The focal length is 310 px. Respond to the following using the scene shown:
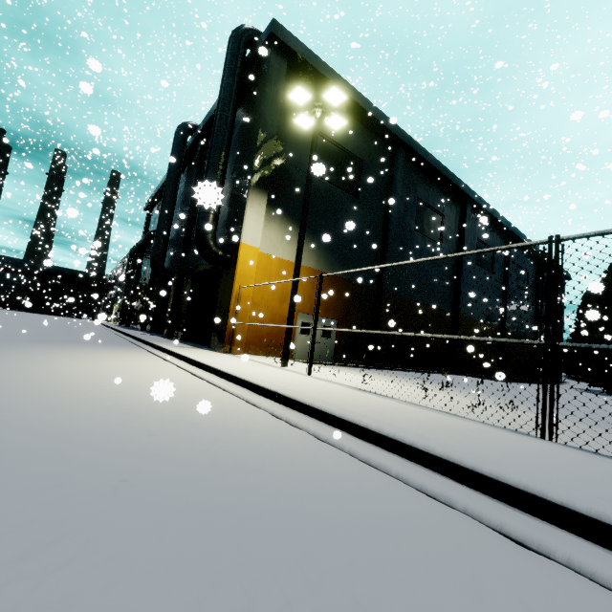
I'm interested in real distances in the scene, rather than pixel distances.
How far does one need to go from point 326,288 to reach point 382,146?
1103 cm

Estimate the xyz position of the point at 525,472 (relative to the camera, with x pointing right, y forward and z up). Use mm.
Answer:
(1961, 2734, -1491)

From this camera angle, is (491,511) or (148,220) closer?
(491,511)

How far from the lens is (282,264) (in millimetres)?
15625

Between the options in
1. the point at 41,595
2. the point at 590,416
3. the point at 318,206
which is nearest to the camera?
the point at 41,595

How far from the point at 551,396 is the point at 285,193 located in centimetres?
1419

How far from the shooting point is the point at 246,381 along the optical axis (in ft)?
21.1

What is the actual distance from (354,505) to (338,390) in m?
4.21

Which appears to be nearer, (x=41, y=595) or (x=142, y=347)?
(x=41, y=595)

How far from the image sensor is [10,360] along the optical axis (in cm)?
657

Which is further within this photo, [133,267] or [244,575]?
[133,267]

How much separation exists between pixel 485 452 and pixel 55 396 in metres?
5.57

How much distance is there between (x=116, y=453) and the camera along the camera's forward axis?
8.98 ft

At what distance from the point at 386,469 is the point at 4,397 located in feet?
15.8

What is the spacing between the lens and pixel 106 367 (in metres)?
7.32

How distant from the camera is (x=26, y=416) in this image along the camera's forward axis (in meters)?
3.39

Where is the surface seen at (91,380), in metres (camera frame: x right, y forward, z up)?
(-3.99, 5.68, -1.38)

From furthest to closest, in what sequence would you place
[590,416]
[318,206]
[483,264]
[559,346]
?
[483,264], [318,206], [590,416], [559,346]

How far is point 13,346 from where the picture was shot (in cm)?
888

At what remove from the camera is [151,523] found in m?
1.85

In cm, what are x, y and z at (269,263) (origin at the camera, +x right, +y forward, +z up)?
(-182, 1515, 211)

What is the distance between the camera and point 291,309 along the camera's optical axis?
1059 cm

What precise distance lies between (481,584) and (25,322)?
1148 inches
